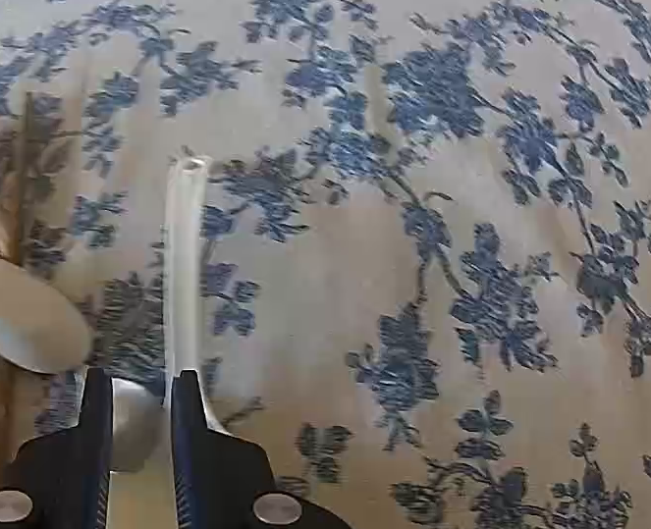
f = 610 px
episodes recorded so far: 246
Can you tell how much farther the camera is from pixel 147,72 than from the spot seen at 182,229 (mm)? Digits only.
53
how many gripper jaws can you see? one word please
two
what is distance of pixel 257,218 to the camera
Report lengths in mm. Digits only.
229
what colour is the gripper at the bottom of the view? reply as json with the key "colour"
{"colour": "black"}
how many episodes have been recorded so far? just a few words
246 episodes
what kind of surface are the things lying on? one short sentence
they're lying on a pale cloth with a blue floral pattern.
